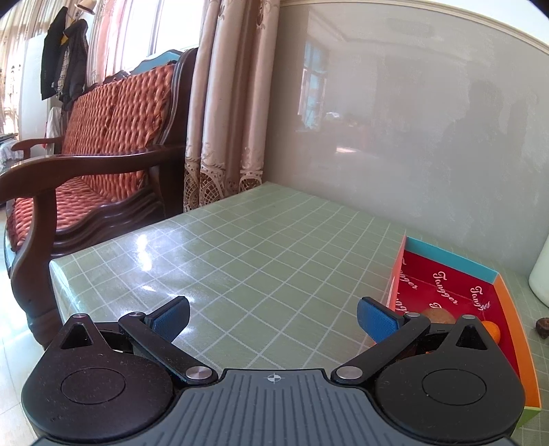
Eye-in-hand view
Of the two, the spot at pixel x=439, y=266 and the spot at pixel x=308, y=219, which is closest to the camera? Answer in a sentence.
Between the spot at pixel x=439, y=266 and the spot at pixel x=308, y=219, the one more in the foreground is the spot at pixel x=439, y=266.
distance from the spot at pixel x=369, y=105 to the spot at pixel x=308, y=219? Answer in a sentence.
Measured point to point, the spot at pixel x=369, y=105 and the spot at pixel x=308, y=219 are 304 millimetres apart.
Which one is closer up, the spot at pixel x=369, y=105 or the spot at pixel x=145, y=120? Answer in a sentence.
Between the spot at pixel x=369, y=105 and the spot at pixel x=145, y=120, the lens is nearest to the spot at pixel x=369, y=105.
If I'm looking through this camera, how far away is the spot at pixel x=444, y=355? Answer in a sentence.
In camera coordinates, the spot at pixel x=444, y=355 has a depth of 60 millimetres.
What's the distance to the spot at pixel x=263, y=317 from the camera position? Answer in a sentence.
In this image, the depth of the spot at pixel x=263, y=317 is roughly 238 millimetres.
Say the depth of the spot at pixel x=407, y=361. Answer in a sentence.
In this image, the depth of the spot at pixel x=407, y=361 is roughly 61 millimetres.
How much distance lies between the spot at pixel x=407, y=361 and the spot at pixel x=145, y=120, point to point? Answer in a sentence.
The spot at pixel x=145, y=120 lies at a distance from the spot at pixel x=407, y=361 of about 864 millimetres.
